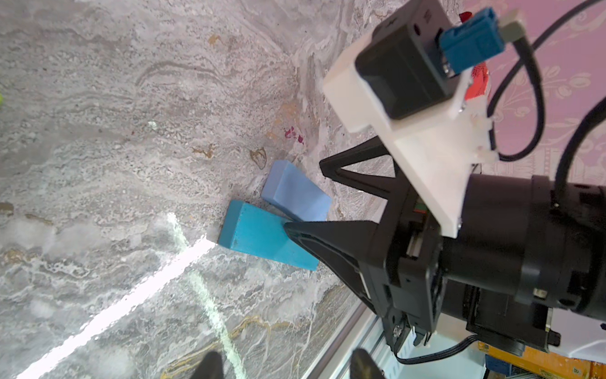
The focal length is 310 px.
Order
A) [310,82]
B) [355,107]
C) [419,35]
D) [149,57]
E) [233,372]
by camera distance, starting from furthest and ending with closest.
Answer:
[310,82], [233,372], [149,57], [355,107], [419,35]

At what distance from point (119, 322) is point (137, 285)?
0.063 ft

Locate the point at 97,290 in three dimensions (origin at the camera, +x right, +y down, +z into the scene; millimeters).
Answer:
(-103, 47, 147)

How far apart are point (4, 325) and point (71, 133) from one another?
8.1 centimetres

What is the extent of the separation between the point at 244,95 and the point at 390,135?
111 mm

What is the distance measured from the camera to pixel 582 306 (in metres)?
0.140

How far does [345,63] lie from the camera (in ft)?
0.400

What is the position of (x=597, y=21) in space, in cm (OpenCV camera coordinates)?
(41.5, -22.2, 45.6)

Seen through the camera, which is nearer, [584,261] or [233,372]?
[584,261]

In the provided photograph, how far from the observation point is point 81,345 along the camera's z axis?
0.471 feet

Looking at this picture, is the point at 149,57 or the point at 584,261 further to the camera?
the point at 149,57

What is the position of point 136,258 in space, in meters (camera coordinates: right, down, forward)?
(-0.089, 0.035, 0.159)

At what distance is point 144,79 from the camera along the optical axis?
6.08 inches

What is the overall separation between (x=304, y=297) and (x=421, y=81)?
0.201 m

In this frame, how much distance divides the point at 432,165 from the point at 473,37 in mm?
51

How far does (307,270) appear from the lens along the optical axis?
0.870ft

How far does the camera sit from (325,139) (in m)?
0.268

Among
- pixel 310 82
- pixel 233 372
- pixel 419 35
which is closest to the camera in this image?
pixel 419 35

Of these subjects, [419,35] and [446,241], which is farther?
[446,241]

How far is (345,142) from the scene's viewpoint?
0.954 feet

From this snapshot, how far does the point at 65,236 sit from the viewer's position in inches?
5.32

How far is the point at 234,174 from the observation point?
0.659ft

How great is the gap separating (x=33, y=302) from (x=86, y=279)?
0.068 ft
